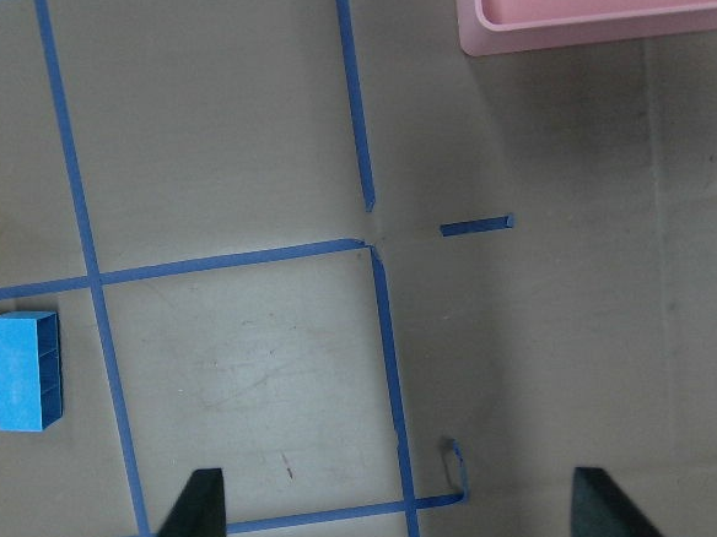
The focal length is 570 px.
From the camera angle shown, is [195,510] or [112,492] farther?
[112,492]

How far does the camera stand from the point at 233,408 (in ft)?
1.626

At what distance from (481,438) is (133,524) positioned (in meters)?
0.321

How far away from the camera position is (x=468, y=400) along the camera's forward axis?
49.4 centimetres

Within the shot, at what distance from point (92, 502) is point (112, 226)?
0.814 ft

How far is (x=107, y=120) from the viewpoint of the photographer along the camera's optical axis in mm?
467

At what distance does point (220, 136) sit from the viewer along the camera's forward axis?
46.9 cm

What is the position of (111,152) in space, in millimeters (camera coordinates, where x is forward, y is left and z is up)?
(470, 204, 96)

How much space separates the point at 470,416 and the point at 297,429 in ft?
0.498

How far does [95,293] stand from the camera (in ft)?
1.590

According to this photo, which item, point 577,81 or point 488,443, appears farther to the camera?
point 488,443

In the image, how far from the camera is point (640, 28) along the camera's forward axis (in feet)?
1.342

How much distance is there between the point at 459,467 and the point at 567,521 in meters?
0.110

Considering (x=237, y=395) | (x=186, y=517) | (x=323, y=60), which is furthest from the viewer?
(x=237, y=395)

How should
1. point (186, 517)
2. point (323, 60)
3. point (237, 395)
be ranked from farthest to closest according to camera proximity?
point (237, 395)
point (323, 60)
point (186, 517)

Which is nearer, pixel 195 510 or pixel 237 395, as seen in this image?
pixel 195 510

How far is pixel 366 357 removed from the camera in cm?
49.0

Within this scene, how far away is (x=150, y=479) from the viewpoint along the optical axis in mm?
503

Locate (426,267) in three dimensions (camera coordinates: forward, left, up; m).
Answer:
(0.482, -0.058, 0.001)

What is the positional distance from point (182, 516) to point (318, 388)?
37.7 cm

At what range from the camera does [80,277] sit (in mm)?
483

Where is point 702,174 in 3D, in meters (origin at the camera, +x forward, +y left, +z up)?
(0.473, -0.286, 0.078)

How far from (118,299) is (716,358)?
0.517 metres
